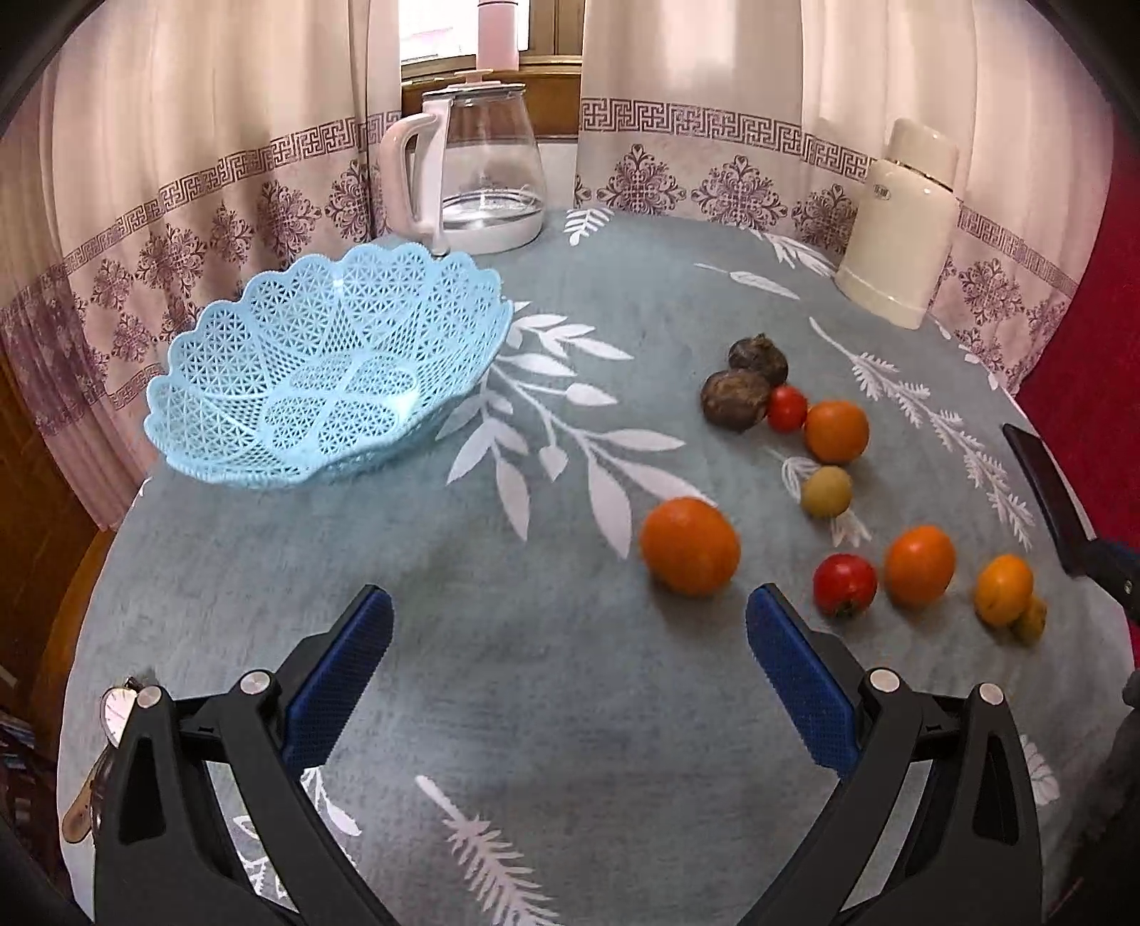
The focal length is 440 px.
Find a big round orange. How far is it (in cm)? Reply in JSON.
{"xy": [690, 548], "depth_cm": 15.1}
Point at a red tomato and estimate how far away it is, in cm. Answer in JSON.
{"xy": [845, 583], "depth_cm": 14.7}
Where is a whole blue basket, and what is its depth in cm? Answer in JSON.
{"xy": [334, 361], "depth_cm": 25.9}
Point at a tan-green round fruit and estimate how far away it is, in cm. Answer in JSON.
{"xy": [825, 496], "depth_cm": 18.4}
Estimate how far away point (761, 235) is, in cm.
49.2
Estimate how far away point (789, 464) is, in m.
0.220
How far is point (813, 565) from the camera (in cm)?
17.6
